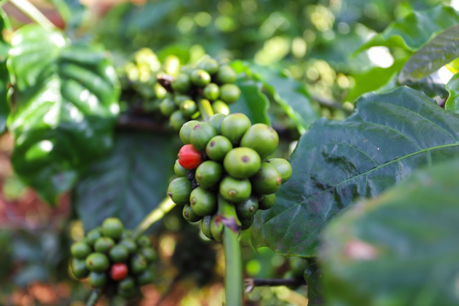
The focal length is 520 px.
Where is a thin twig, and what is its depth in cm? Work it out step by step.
Location: (271, 282)
Edges: (243, 284), (305, 281)
Apparent size = √((305 − 243)² + (284 − 281)²) = 62 px
Actual size ≈ 2.9 cm
Depth = focal length × actual size ÷ apparent size = 520 × 2.9 ÷ 62 = 24.3 cm
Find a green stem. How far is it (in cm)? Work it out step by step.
Location: (153, 217)
Edges: (132, 237), (171, 200)
Apparent size = √((171 − 132)² + (237 − 200)²) = 54 px
Actual size ≈ 2.8 cm
Depth = focal length × actual size ÷ apparent size = 520 × 2.8 ÷ 54 = 27.0 cm
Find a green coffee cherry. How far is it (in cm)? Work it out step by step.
Location: (260, 139)
Edges: (243, 134), (277, 145)
Apparent size = √((277 − 243)² + (145 − 134)²) = 36 px
Actual size ≈ 1.3 cm
Depth = focal length × actual size ÷ apparent size = 520 × 1.3 ÷ 36 = 18.8 cm
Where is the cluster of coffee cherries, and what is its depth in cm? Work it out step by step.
Location: (227, 169)
Edges: (176, 203), (277, 133)
Apparent size = √((277 − 176)² + (203 − 133)²) = 123 px
Actual size ≈ 4.5 cm
Depth = focal length × actual size ÷ apparent size = 520 × 4.5 ÷ 123 = 19.0 cm
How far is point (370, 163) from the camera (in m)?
0.21
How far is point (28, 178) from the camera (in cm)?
30.2
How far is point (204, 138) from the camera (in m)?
0.19
